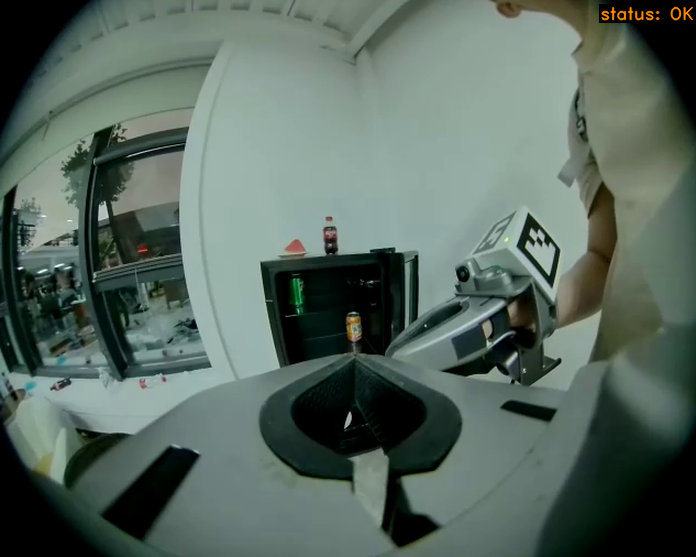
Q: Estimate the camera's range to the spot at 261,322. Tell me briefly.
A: I'd estimate 712 mm.
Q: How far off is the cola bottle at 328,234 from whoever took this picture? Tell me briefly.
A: It's about 669 mm away.
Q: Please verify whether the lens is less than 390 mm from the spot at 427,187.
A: No.
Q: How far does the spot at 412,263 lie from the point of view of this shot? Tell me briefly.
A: Somewhere near 761 mm.
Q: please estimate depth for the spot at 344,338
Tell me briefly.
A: Roughly 771 mm from the viewpoint.
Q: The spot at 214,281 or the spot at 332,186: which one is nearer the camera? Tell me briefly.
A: Going with the spot at 214,281.
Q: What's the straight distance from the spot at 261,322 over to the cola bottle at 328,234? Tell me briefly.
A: They're about 504 mm apart.
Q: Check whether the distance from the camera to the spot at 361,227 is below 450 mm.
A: No.
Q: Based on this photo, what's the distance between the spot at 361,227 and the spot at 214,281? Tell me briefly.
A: Approximately 744 mm.
